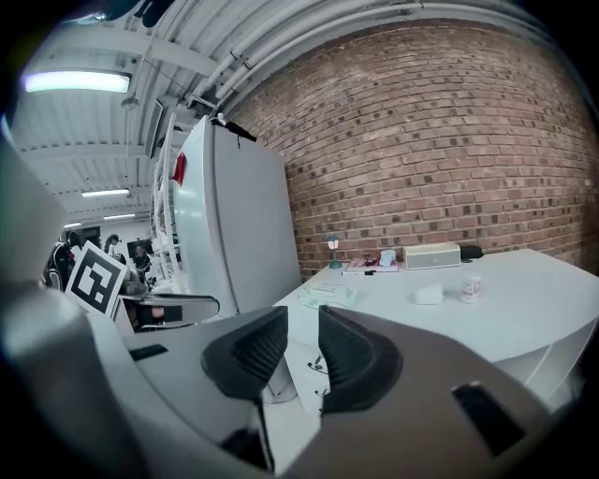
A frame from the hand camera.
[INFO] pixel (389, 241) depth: 68.3 centimeters
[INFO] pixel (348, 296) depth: 38.1 centimeters
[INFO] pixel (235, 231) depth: 55.5 centimeters
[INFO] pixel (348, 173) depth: 74.3 centimeters
